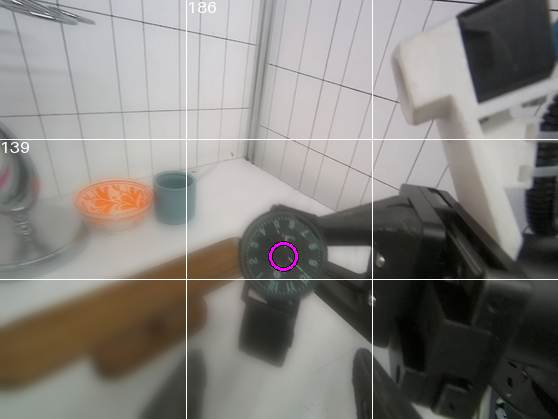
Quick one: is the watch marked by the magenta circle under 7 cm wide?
yes
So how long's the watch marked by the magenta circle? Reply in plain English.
around 6 cm
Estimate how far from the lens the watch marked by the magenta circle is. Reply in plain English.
Somewhere near 11 cm.
